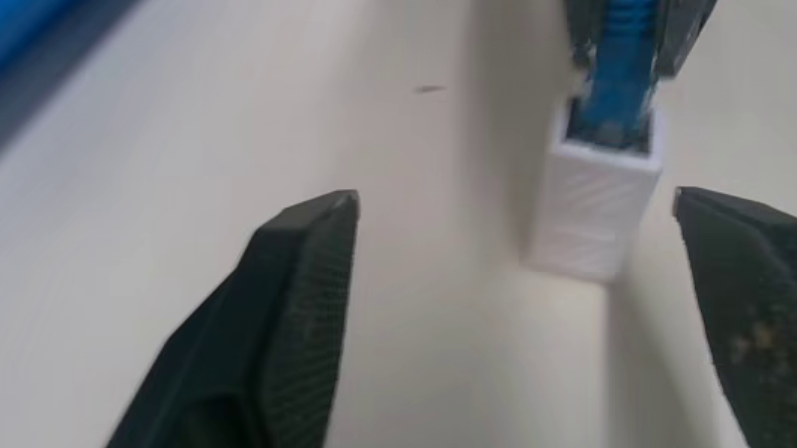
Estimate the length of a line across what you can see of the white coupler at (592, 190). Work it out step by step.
True size ≈ 2.0 cm
Endpoints: (541, 179), (648, 203)
Size in the image = √((648 − 541)² + (203 − 179)²) = 110 px
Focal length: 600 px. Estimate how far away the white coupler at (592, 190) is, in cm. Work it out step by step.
Depth = focal length × true size / size in the image = 600 × 2.0 / 110 = 10.9 cm
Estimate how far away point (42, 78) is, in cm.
16.2
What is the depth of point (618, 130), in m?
0.105
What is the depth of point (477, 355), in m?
0.115
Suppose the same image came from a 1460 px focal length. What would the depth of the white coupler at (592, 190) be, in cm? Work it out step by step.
Depth = focal length × true size / size in the image = 1460 × 2.0 / 110 = 26.5 cm
